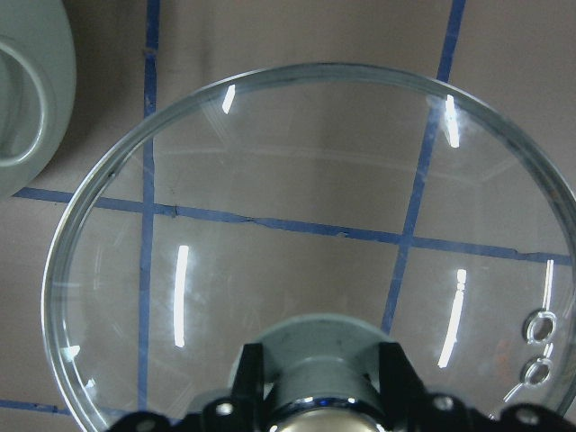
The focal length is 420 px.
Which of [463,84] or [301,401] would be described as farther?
[463,84]

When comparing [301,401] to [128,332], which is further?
[128,332]

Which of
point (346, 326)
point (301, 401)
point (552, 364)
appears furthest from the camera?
point (552, 364)

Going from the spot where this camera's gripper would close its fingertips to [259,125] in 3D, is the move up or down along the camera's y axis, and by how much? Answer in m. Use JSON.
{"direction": "up", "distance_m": 0.131}

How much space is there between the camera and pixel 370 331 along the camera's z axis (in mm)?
150

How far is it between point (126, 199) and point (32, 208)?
10.6 cm

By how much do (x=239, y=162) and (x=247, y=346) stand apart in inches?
8.69

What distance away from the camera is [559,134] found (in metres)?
0.36

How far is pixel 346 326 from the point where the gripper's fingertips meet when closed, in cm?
2.4

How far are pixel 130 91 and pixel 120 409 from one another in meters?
0.29

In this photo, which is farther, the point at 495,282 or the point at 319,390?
the point at 495,282

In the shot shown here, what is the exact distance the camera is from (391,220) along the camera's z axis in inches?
14.91

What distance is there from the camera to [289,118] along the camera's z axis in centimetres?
34.3

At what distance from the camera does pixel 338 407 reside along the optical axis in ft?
0.39

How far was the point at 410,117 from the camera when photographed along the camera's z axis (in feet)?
1.15

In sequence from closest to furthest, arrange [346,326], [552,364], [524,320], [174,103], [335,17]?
[346,326]
[174,103]
[552,364]
[335,17]
[524,320]

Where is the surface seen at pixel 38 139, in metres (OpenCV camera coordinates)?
(-0.148, -0.042, 0.240)

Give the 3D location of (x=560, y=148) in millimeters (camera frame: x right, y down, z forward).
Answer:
(232, -57, 360)

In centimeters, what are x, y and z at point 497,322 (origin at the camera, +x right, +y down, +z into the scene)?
(18.4, 9.9, 37.5)

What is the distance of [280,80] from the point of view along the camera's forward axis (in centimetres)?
19.1

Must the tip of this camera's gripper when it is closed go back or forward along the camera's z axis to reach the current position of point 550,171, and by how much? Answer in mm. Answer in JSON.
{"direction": "forward", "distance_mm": 33}

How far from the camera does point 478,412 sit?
111 millimetres

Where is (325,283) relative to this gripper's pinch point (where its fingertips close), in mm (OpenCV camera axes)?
(19, 6, 235)

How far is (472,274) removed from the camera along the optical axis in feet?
1.27

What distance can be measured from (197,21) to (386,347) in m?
0.29

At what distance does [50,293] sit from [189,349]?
0.21 m

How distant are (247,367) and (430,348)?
29.6 centimetres
